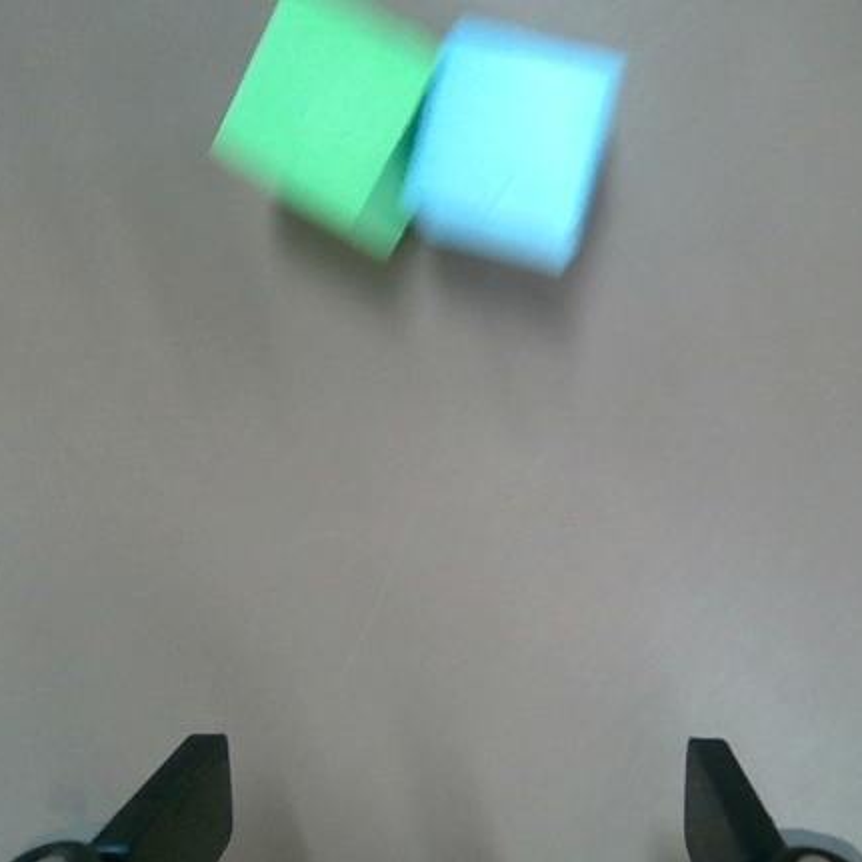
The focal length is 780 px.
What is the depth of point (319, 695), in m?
0.355
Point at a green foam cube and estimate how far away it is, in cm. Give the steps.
Position in the image: (325, 121)
Endpoints: (247, 71), (410, 147)
Apparent size = √((410 − 247)² + (147 − 71)²) = 180 px
Real size ≈ 6.3 cm
Depth = focal length × real size ÷ apparent size = 780 × 6.3 ÷ 180 = 27.3 cm
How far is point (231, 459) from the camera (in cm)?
34.8
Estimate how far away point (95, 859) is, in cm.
10.7
